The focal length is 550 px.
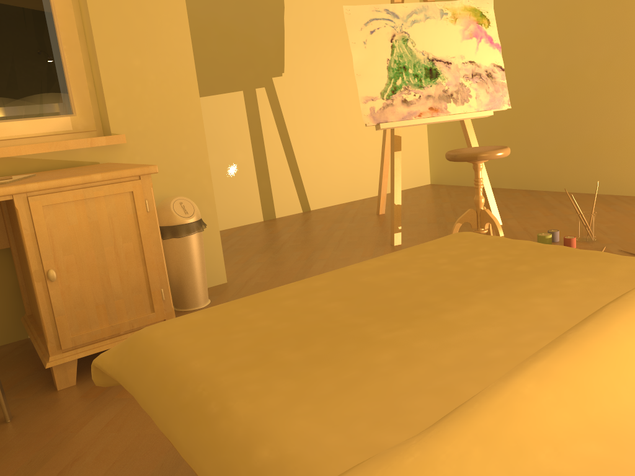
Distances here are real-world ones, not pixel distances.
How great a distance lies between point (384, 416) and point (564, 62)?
4.28 m

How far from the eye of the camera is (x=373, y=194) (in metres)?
5.31

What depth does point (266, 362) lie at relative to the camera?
3.15 ft

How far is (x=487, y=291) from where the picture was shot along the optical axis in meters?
1.20

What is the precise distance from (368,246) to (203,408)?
2623mm

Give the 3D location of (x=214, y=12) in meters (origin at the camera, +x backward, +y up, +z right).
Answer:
(-4.19, 1.72, -0.79)

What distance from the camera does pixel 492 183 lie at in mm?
5082

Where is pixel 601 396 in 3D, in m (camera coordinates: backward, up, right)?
(-0.70, -0.20, 0.36)

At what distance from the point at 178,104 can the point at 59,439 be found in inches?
65.7

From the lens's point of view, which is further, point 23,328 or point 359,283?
point 23,328

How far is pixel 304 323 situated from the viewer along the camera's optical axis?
1.13 meters

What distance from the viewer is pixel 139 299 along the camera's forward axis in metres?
2.03

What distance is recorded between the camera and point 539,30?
14.4 ft

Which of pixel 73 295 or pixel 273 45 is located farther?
pixel 273 45

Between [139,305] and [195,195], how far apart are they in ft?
3.01

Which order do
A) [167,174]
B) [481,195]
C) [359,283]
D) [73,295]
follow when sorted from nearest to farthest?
[359,283] < [73,295] < [167,174] < [481,195]

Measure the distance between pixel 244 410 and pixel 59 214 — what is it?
131 centimetres

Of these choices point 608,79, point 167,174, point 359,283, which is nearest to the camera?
point 359,283

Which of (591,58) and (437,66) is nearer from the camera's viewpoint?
(437,66)

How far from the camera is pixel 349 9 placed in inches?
128

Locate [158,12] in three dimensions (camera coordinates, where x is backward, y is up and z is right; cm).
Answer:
(-260, 107, -75)

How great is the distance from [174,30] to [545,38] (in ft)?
10.1

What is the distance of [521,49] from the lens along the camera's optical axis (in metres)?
4.55
